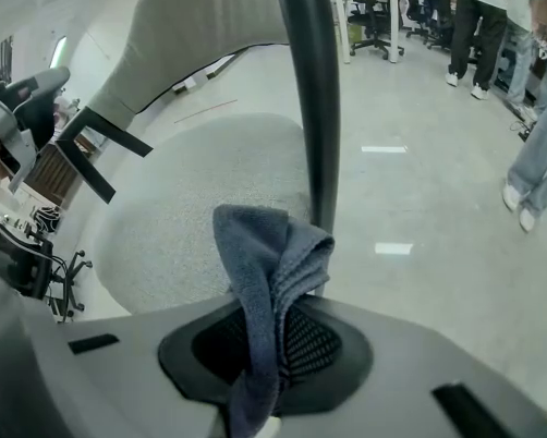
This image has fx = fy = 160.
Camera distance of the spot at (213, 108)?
4.7 feet
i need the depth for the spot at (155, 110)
7.0 feet
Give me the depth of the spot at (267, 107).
3.7 feet
